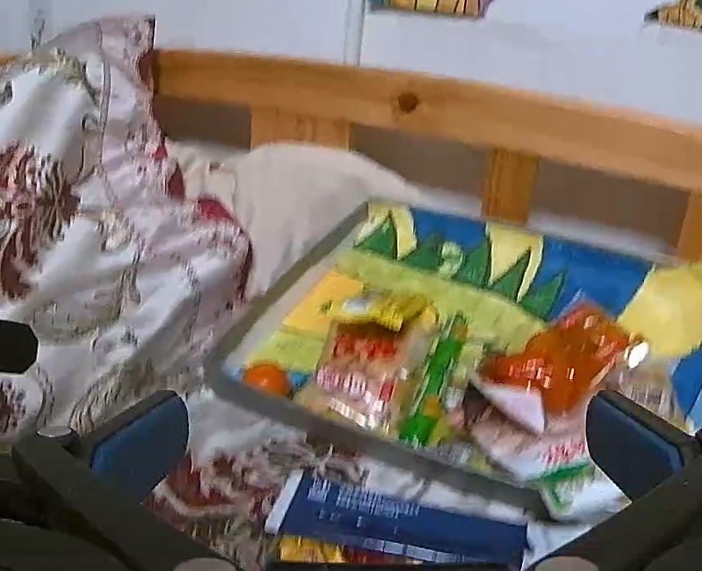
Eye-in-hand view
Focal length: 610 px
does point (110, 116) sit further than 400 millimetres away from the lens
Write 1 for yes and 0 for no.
1
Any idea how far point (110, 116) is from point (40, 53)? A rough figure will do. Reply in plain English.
The segment joining point (110, 116) and point (40, 53) has a length of 104 millimetres.
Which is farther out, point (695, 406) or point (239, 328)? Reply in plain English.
In this photo, of point (695, 406) and point (239, 328), the more distant one is point (239, 328).
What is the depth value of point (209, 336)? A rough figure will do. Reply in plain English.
Point (209, 336) appears at a camera distance of 493 millimetres.
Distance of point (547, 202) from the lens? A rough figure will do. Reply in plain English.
In this image, the depth of point (547, 202) is roughly 551 millimetres.
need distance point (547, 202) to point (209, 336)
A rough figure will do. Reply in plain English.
The distance from point (547, 202) to point (209, 336) is 324 millimetres.
